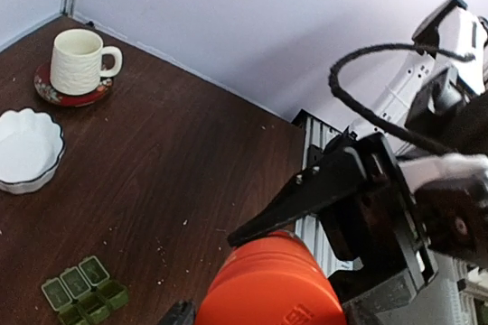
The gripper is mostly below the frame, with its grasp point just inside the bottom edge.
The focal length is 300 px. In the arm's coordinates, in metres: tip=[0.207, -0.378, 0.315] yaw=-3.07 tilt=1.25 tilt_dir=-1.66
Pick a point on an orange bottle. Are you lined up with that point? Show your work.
Orange bottle: at (271, 312)
Going straight down, the gripper lands at: (269, 319)
Error right in the image: about -0.004 m
Error up in the image: about -0.001 m
Image right, in the arm's axes = (cos(yaw), sin(yaw)) = (cos(-3.07), sin(-3.07)) = (-0.997, -0.072)
Image up, in the arm's axes = (-sin(yaw), cos(yaw)) = (0.072, -0.997)
Move = error right * image right + error up * image up = -0.004 * (-0.997, -0.072) + (-0.001) * (0.072, -0.997) = (0.004, 0.001) m
Goal = tip + move = (0.207, -0.378) + (0.004, 0.001) = (0.211, -0.377) m
Distance to move = sqrt(0.004^2 + 0.001^2) = 0.004 m
Lined up (within 0.02 m)? 0.004 < 0.02, so yes
